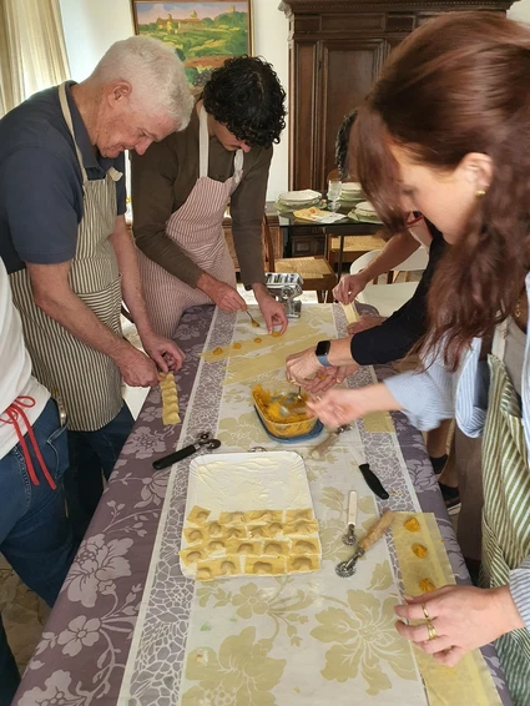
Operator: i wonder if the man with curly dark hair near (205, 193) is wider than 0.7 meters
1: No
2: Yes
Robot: 1
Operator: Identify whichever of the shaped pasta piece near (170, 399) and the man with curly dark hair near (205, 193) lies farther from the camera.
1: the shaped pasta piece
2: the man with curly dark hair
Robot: 2
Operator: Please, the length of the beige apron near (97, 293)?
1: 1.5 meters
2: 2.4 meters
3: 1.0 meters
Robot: 3
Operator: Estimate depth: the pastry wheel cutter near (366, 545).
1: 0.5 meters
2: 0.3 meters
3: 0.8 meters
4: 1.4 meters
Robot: 4
